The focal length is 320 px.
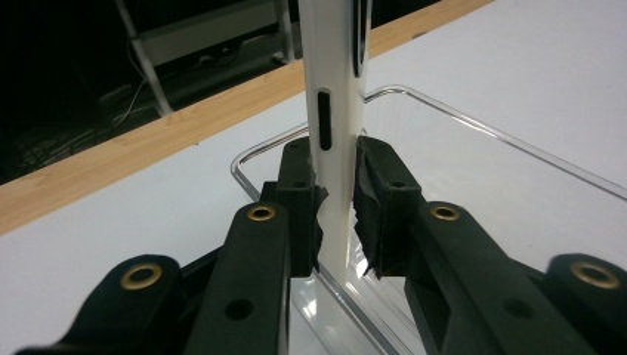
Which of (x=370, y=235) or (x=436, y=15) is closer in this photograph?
(x=370, y=235)

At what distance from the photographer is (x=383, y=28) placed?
46.7 cm

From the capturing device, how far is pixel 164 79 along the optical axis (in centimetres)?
181.5

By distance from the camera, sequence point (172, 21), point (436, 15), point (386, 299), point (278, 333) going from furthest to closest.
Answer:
1. point (172, 21)
2. point (436, 15)
3. point (386, 299)
4. point (278, 333)

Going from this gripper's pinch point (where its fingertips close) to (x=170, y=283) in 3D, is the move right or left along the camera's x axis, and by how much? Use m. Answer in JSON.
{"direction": "left", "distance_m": 0.037}

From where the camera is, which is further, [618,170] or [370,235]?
[618,170]

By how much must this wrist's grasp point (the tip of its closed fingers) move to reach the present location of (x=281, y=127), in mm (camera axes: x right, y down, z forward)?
(-36, -49, 161)

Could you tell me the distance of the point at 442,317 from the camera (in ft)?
0.231

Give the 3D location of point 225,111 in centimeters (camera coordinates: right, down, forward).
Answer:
(-9.0, -6.8, 33.4)

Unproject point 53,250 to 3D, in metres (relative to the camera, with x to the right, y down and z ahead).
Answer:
(-0.158, 0.045, 0.195)

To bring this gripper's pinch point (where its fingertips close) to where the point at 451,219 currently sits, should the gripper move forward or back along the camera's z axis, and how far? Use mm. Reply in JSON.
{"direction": "back", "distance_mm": 39}

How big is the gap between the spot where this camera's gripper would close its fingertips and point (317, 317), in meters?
0.072

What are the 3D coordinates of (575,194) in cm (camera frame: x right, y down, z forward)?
(16.5, 1.1, 19.8)

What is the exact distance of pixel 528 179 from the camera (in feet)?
0.688

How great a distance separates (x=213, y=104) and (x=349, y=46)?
296 millimetres

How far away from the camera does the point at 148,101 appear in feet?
5.418

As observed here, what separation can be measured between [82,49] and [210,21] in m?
0.553

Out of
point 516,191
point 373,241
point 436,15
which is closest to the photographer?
point 373,241

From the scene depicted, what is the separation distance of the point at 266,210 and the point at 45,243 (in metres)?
0.202

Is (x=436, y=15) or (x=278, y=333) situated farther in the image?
(x=436, y=15)

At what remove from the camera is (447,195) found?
0.205m

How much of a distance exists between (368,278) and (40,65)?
5.138ft

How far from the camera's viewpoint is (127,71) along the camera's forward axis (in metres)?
1.410

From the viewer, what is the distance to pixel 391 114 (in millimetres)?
277

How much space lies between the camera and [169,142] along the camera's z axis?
30.2 centimetres

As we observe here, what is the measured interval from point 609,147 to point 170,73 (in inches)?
78.78

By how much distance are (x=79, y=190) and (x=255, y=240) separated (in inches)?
10.50
